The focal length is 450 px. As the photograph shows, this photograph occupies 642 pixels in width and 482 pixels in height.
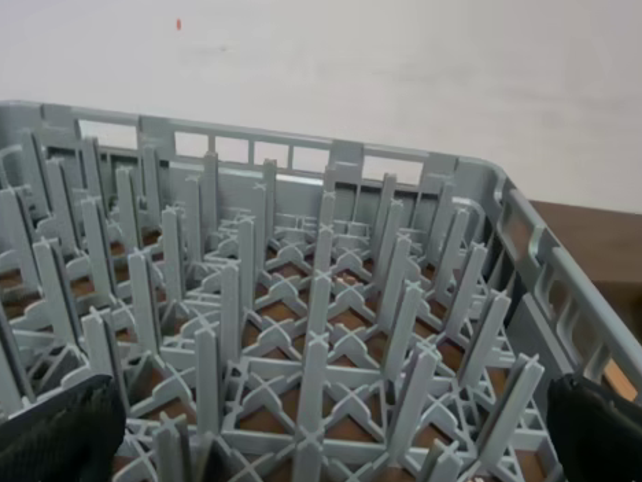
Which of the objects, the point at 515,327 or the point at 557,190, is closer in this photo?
the point at 515,327

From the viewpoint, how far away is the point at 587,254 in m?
0.506

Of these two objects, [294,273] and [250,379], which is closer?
[250,379]

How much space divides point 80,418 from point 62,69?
0.606 m

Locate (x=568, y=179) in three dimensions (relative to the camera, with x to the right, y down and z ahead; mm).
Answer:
(344, -86, 608)

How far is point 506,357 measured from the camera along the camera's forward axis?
328 millimetres

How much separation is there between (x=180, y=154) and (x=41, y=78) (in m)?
0.271

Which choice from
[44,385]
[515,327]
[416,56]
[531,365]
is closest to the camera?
[531,365]

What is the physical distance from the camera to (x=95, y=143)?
431 millimetres

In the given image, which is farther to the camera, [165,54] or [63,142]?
[165,54]

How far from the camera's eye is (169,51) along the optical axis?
0.544 meters

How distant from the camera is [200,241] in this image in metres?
0.384

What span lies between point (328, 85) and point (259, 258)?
0.904 feet

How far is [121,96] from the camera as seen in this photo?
0.572m

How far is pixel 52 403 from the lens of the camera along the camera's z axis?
7.8 cm

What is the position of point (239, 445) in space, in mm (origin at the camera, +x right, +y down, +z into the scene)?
(-45, 114, 248)

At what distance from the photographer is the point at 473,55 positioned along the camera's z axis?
0.535 m

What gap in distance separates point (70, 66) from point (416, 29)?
0.427m

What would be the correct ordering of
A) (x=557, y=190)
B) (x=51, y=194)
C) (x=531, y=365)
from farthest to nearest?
(x=557, y=190) > (x=51, y=194) > (x=531, y=365)

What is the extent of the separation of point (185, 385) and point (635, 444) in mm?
247

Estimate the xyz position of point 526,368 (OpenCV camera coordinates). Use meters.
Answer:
(0.101, 0.063, 0.216)

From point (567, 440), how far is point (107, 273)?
31.8cm

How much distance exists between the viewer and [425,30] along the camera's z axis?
0.523 meters
